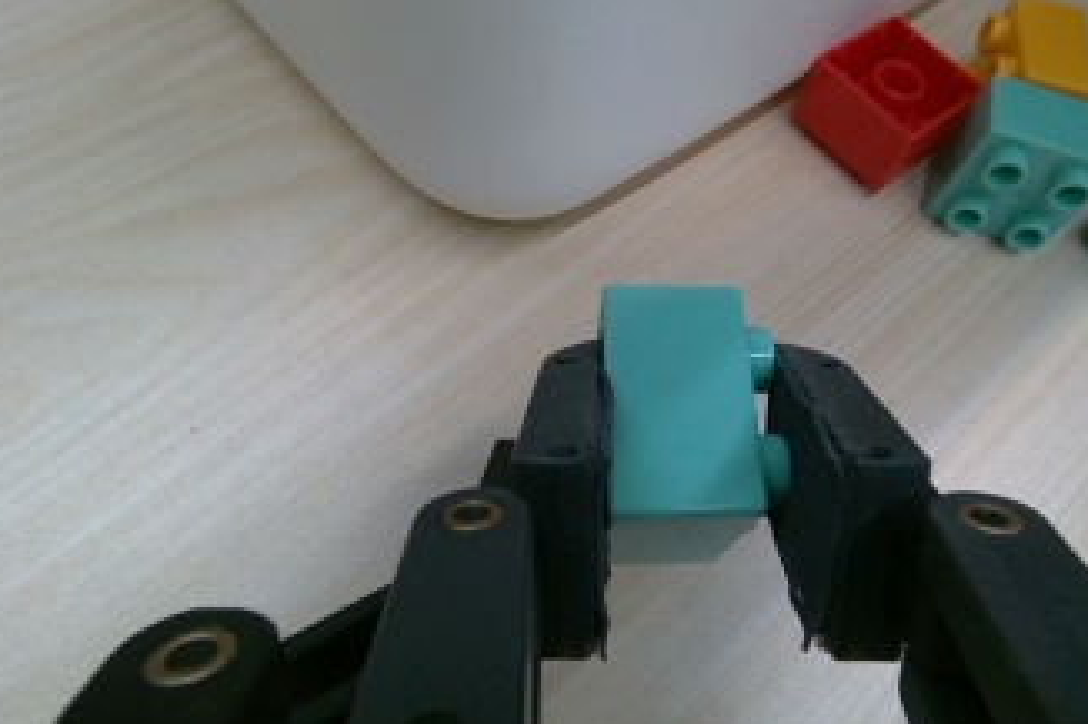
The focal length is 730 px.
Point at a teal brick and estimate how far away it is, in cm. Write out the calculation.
Location: (1026, 165)
Endpoints: (1002, 242), (1050, 90)
Size in the image = sqrt((1050 - 1002)^2 + (242 - 90)^2) = 159 px
True size ≈ 3.7 cm
Depth = focal length * true size / size in the image = 730 * 3.7 / 159 = 17.0 cm
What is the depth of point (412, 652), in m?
0.05
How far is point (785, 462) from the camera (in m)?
0.09
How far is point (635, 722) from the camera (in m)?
0.13
